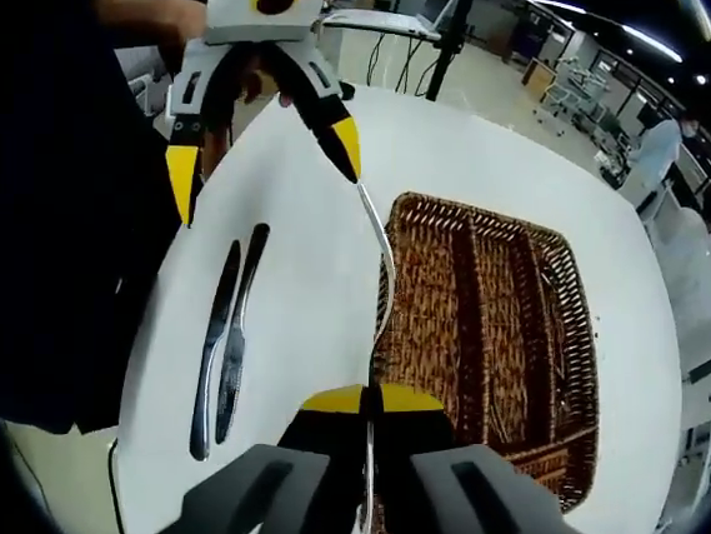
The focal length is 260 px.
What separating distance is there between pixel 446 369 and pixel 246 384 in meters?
0.18

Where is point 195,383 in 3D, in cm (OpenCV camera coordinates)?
(-14.9, 10.7, 19.4)

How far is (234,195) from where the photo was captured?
298 millimetres

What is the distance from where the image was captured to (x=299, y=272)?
0.26 meters

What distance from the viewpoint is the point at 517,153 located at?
451 millimetres

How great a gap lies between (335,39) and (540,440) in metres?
2.45

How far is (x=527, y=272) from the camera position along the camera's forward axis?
0.26m

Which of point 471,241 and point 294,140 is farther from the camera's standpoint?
point 294,140

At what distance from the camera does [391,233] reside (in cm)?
25.3

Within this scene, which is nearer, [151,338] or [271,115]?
[151,338]

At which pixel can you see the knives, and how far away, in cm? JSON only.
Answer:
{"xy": [234, 347], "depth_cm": 21.7}

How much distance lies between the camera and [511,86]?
303.1 centimetres

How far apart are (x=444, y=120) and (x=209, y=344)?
0.55 m

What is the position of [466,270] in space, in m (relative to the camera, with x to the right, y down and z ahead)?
(0.113, 0.004, 0.252)

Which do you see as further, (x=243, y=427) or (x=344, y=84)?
(x=344, y=84)

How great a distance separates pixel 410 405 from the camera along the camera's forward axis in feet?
0.29

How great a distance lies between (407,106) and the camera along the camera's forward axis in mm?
463

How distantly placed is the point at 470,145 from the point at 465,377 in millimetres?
409
